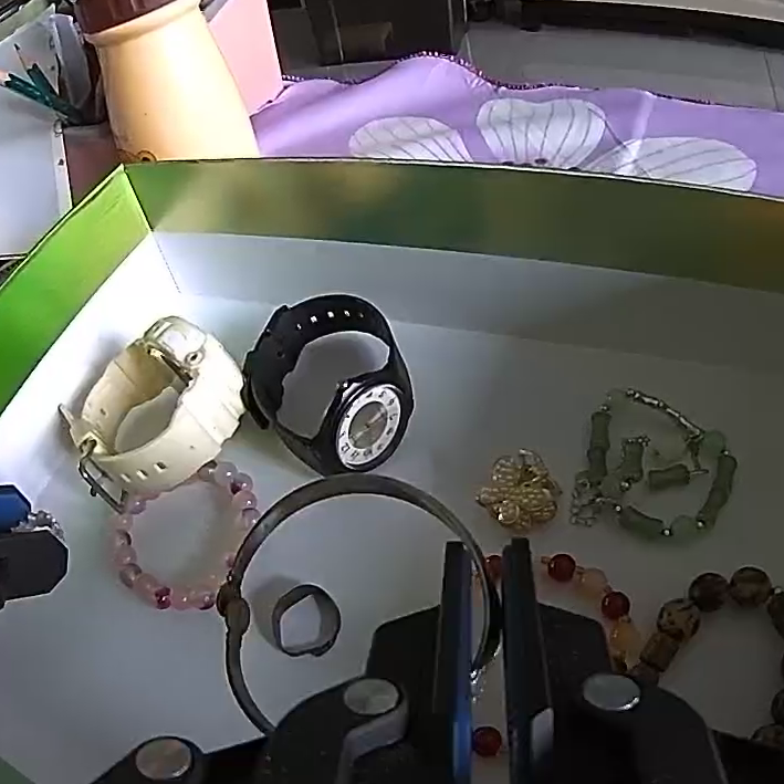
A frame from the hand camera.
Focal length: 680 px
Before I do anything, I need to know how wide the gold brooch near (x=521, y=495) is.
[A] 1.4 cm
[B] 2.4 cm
B
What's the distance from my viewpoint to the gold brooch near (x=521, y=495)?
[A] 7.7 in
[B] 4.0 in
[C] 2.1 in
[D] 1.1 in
A
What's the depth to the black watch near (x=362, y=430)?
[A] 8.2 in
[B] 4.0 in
A
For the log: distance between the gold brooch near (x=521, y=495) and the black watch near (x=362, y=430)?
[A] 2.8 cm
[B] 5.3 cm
B
